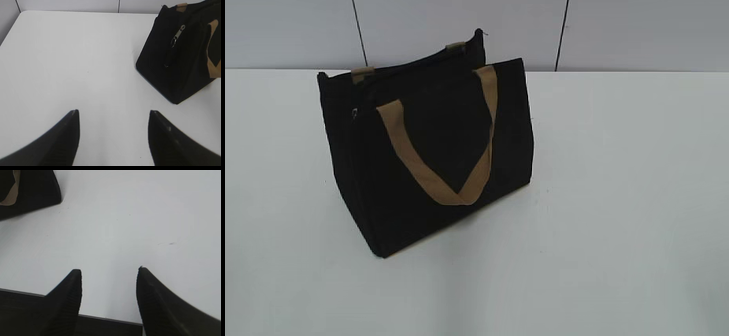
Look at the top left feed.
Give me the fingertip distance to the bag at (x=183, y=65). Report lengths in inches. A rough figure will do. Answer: Approximately 11 in
